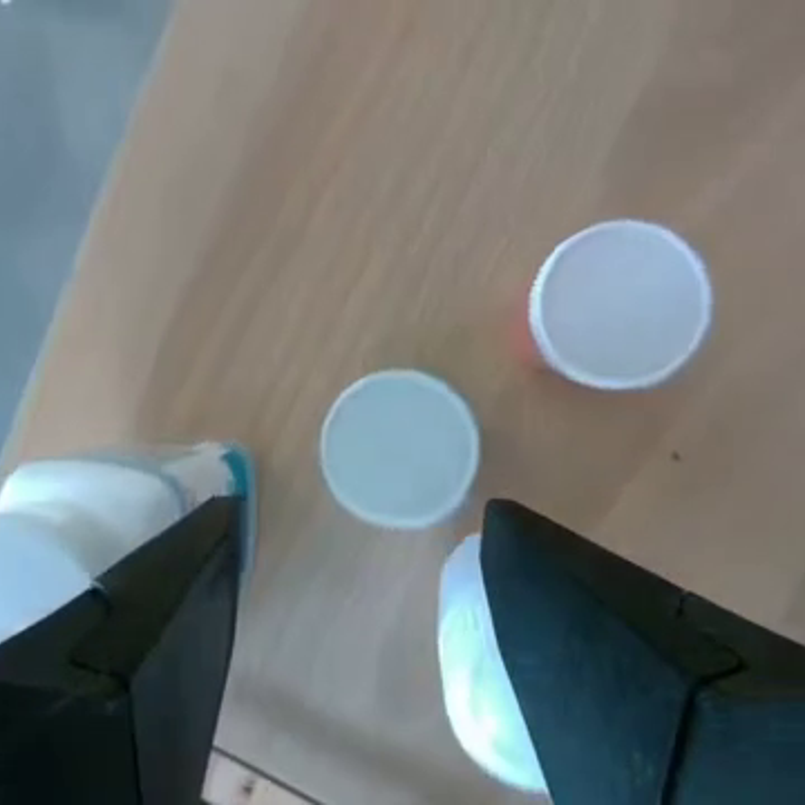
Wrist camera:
TCP correction for the white cap seen at x=401, y=428 (meters; use signs: + is right and up) ... (0.01, 0.01)
